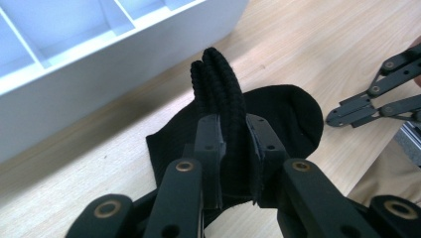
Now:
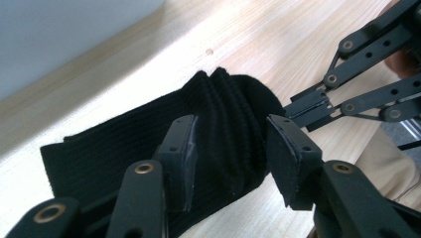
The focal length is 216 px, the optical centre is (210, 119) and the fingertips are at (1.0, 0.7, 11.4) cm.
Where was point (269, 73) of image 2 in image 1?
[309, 84]
